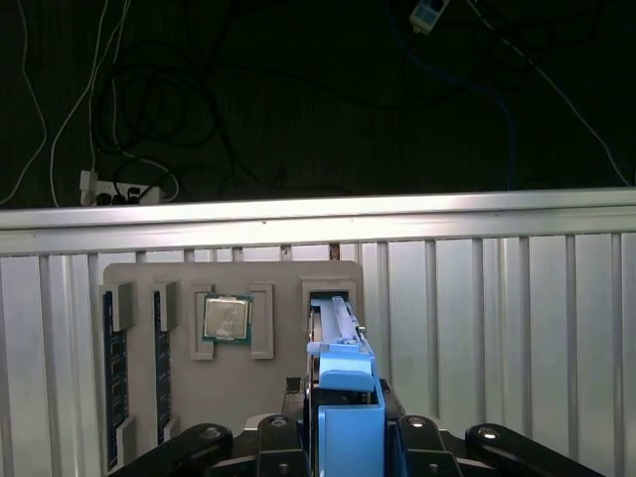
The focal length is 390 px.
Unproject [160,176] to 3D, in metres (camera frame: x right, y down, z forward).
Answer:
(-0.463, -0.198, 1.150)

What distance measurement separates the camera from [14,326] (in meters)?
0.322

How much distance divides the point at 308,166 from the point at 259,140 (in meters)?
0.161

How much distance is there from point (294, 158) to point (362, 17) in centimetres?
46.1

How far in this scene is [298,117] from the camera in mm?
1153

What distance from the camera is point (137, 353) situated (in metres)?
0.314

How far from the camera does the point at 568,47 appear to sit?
116.7cm

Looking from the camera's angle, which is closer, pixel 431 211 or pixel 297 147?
pixel 431 211

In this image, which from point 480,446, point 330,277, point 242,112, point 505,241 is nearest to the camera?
point 480,446

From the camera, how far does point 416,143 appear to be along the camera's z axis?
1.169 meters

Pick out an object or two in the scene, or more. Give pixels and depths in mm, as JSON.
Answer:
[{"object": "grey holder plate", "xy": [277, 387], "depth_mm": 317}, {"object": "disk", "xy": [345, 394], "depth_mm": 132}, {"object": "ribbed metal table", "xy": [497, 328], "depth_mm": 332}, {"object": "processor chip", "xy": [225, 319], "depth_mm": 304}]

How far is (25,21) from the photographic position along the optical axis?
1134 millimetres

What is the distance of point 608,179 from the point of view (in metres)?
1.192

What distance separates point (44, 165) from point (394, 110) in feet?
3.428

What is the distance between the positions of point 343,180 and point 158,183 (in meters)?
0.544

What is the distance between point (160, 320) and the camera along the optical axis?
296 millimetres

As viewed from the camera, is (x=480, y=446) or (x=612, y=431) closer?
(x=480, y=446)

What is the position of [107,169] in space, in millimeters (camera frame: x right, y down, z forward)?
(-618, -219, 1147)
